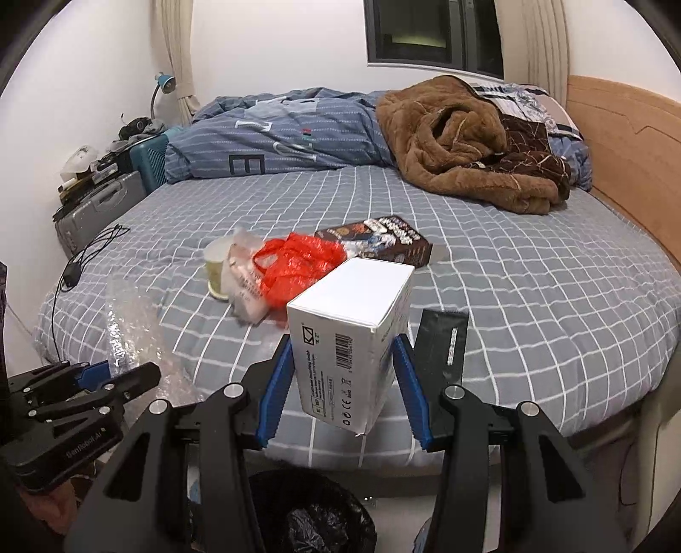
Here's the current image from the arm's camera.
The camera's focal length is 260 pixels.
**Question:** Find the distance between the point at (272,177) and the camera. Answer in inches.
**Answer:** 33.9 in.

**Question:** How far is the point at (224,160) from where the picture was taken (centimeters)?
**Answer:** 87.2 cm.

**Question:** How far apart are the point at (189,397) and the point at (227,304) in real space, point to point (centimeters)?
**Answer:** 21.2 cm.

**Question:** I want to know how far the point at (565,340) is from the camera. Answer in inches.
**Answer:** 10.0 in.

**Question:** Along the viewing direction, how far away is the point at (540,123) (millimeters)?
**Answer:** 715 mm.

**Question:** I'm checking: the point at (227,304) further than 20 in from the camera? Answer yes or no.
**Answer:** No.

